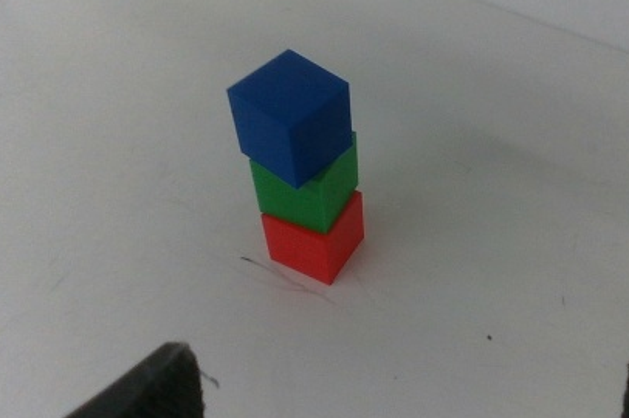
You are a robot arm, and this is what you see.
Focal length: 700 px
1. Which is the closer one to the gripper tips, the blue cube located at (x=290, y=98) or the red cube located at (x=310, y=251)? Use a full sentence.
Between the blue cube located at (x=290, y=98) and the red cube located at (x=310, y=251), the end effector is closest to the blue cube.
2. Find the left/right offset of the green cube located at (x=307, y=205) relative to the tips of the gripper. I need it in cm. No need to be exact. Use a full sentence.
The arm's lateral step to align the jaws with the green cube located at (x=307, y=205) is 5 centimeters to the left.
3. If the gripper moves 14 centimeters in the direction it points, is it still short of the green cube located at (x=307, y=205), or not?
Yep.
